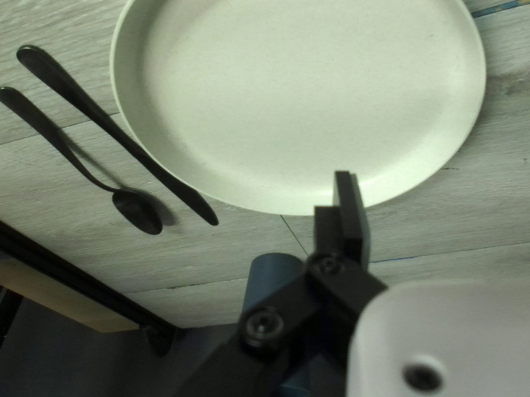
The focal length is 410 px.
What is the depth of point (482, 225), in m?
0.45
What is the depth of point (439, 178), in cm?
38.5
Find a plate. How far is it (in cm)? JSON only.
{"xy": [301, 84], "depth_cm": 29.8}
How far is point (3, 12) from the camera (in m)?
0.26
